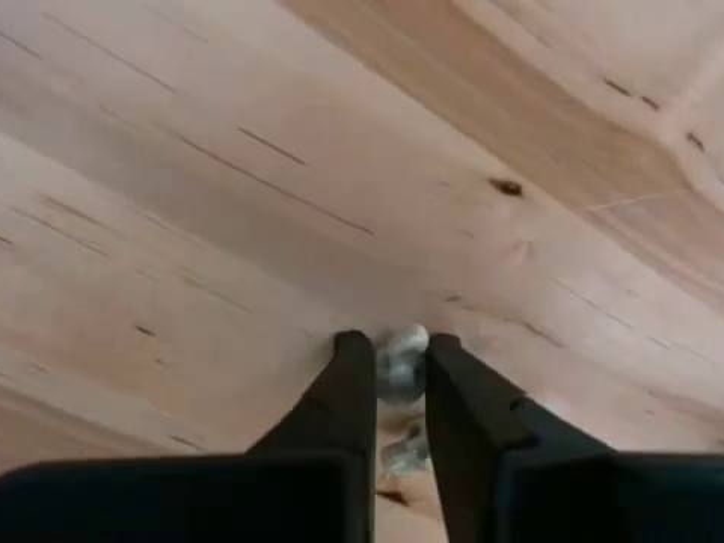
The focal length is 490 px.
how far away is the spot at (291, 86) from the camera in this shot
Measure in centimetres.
7.5
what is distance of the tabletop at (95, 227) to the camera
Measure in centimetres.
8.5
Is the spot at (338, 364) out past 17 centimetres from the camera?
nope
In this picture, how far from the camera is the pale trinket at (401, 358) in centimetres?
10.2
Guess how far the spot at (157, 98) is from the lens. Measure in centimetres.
7.5
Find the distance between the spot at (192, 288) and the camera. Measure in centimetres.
9.2
